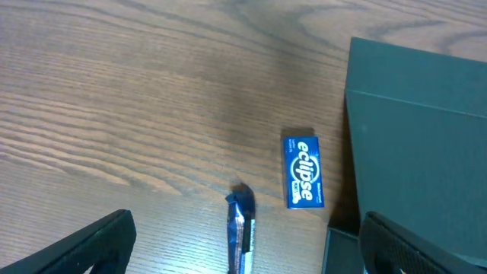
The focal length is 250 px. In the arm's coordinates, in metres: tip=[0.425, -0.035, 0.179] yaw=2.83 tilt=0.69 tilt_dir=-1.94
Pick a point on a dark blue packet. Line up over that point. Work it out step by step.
Dark blue packet: at (240, 221)
Going straight down, the gripper lands at: (237, 206)
Gap right in the picture: about 0.002 m
Gap up in the picture: about -0.014 m
Picture right, in the arm's axes = (cos(yaw), sin(yaw)) = (cos(2.83), sin(2.83)) = (-0.952, 0.307)
Picture up, in the arm's axes = (-sin(yaw), cos(yaw)) = (-0.307, -0.952)
Move = gap right * picture right + gap up * picture up = 0.002 * (-0.952, 0.307) + (-0.014) * (-0.307, -0.952) = (0.002, 0.014) m
Goal = tip + move = (0.425, -0.035) + (0.002, 0.014) = (0.427, -0.021) m
Length of the move = sqrt(0.002^2 + 0.014^2) = 0.014 m
Lined up to begin with (within 0.02 m)? 0.014 < 0.02, so yes
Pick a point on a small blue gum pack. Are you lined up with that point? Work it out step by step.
Small blue gum pack: at (303, 186)
Going straight down, the gripper lands at: (237, 206)
Gap right in the picture: about 0.068 m
Gap up in the picture: about 0.021 m
Picture right, in the arm's axes = (cos(yaw), sin(yaw)) = (cos(2.83), sin(2.83)) = (-0.952, 0.307)
Picture up, in the arm's axes = (-sin(yaw), cos(yaw)) = (-0.307, -0.952)
Move = gap right * picture right + gap up * picture up = 0.068 * (-0.952, 0.307) + 0.021 * (-0.307, -0.952) = (-0.071, 0.001) m
Goal = tip + move = (0.425, -0.035) + (-0.071, 0.001) = (0.354, -0.034) m
Length of the move = sqrt((-0.071)^2 + 0.001^2) = 0.071 m
Lined up (within 0.02 m)? 0.071 >= 0.02, so no
